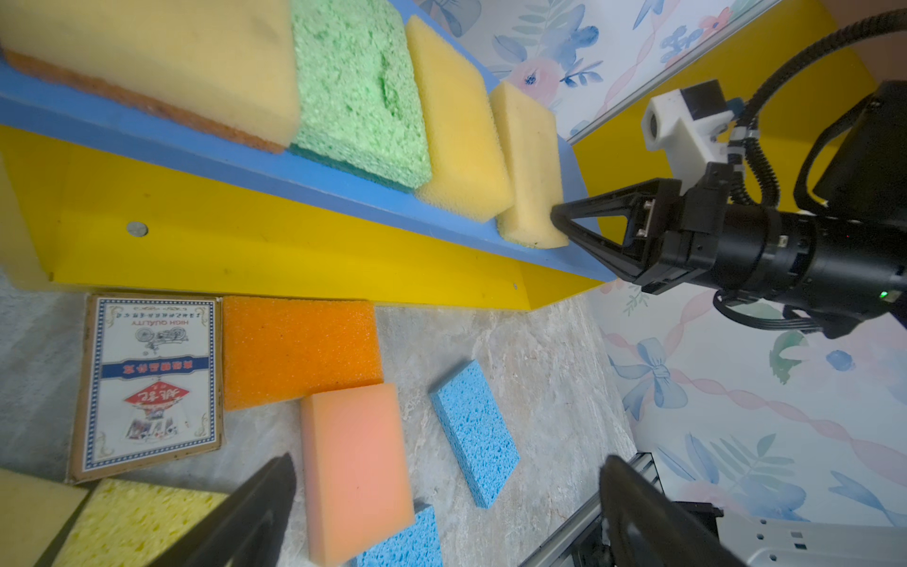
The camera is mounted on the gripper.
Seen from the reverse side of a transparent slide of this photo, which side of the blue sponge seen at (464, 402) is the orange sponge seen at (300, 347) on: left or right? right
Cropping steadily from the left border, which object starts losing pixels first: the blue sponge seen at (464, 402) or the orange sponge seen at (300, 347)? the orange sponge
